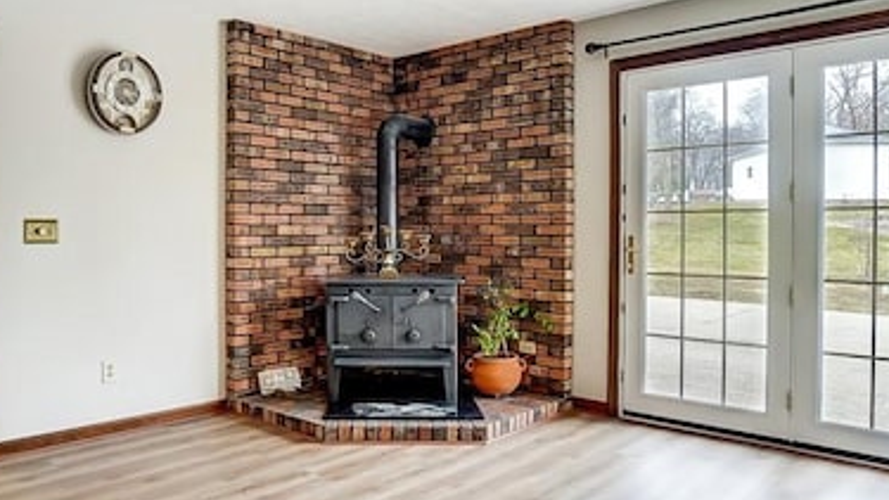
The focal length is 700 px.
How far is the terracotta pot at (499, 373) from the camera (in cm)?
435.9
